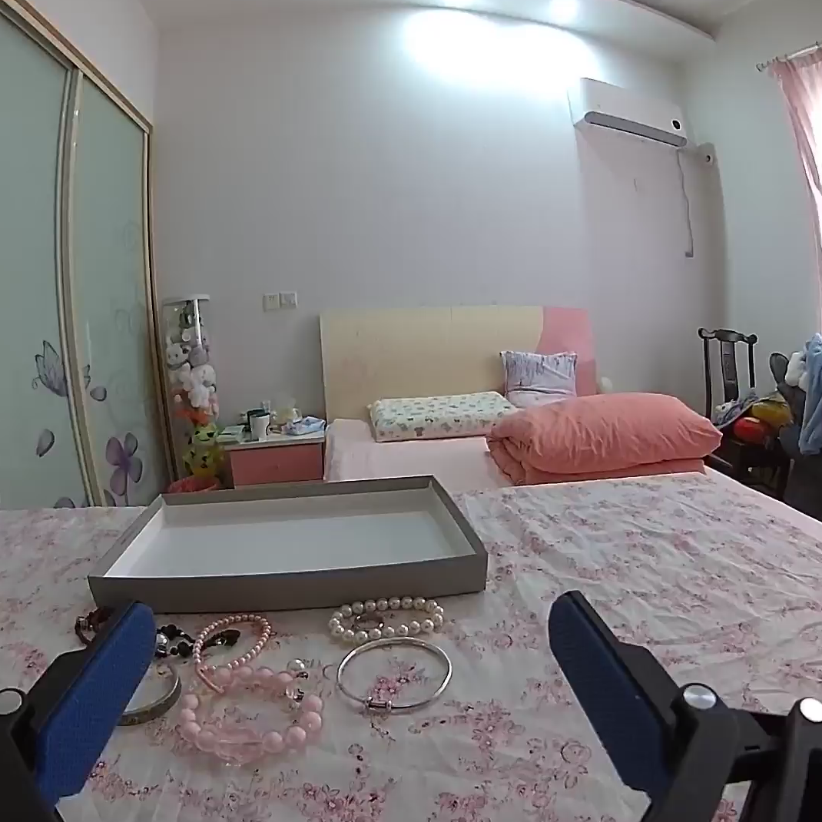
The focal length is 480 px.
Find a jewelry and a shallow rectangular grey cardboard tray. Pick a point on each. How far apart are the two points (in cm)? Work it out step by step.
Jewelry: pixel (364, 617), depth ≈ 33.5 cm
Shallow rectangular grey cardboard tray: pixel (450, 575), depth ≈ 34.8 cm
Difference across the image ≈ 7.1 cm
Depth difference = 34.8 - 33.5 = 1.3 cm
Total distance = sqrt(difference across the image^2 + depth difference^2) = sqrt(7.1^2 + 1.3^2) = 7.2 cm
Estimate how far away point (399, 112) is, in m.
2.038
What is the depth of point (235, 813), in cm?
17.4
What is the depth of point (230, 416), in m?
2.439
